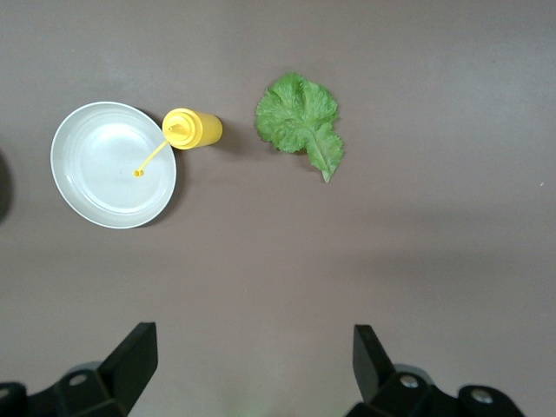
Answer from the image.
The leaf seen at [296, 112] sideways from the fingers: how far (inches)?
right by 1.5 in
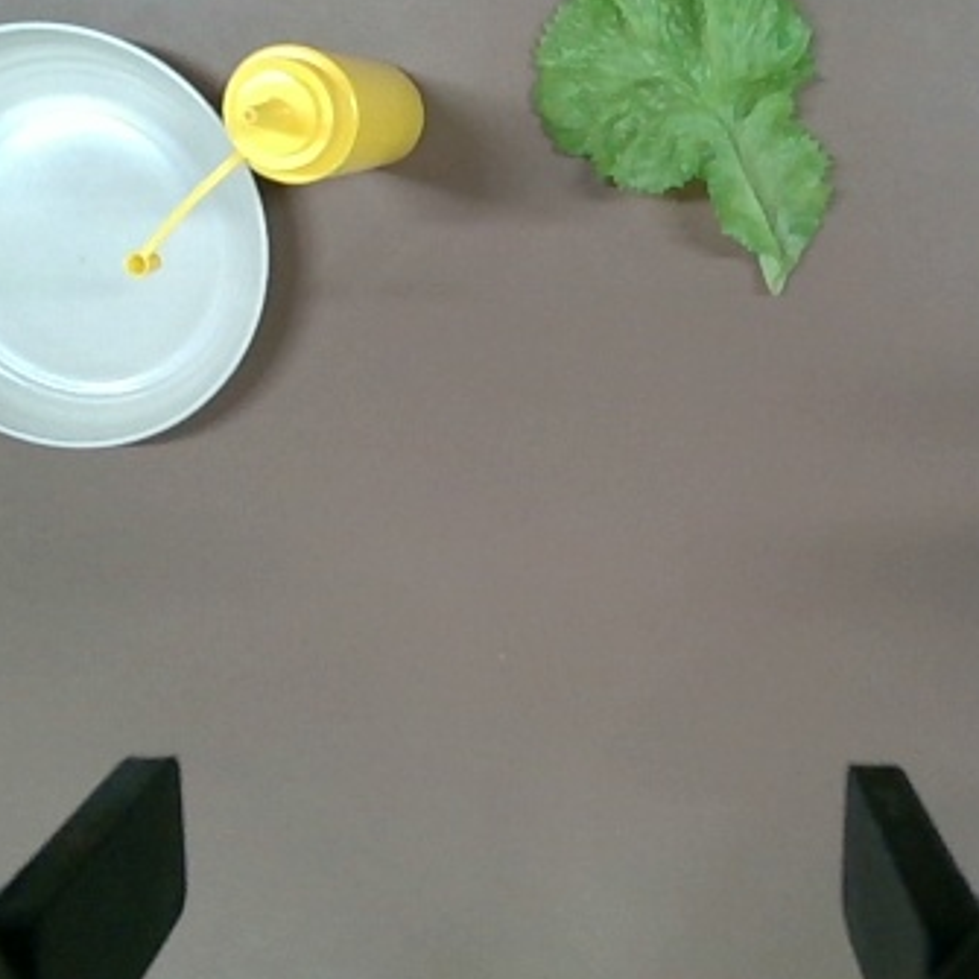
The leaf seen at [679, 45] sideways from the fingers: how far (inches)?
right by 2.0 in
